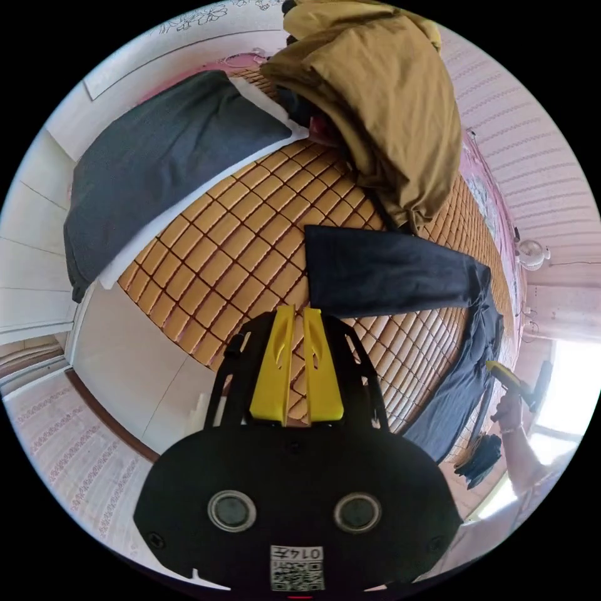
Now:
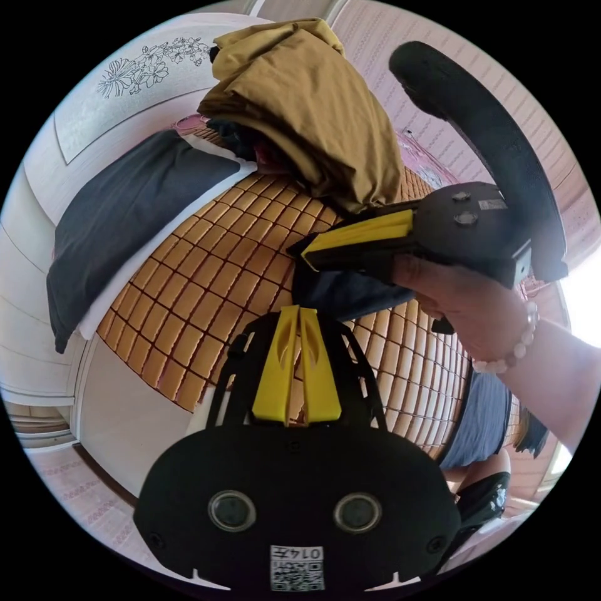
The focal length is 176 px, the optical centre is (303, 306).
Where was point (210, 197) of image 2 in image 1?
[252, 159]
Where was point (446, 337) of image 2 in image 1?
[428, 353]
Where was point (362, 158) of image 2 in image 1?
[419, 167]
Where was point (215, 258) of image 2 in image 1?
[247, 229]
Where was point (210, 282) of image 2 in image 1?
[239, 253]
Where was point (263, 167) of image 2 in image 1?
[314, 135]
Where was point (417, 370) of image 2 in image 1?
[393, 372]
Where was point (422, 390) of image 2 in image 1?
[391, 389]
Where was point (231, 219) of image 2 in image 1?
[269, 189]
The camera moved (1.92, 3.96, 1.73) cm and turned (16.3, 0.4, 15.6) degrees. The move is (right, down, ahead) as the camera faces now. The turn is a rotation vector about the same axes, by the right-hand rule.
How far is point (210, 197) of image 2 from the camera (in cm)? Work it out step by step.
Same point in image 1: (252, 159)
Lens distortion: too large to triangulate
Depth ≈ 18.3 cm
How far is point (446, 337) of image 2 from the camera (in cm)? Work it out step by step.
Same point in image 1: (428, 353)
Lens distortion: too large to triangulate
Depth ≈ 21.6 cm
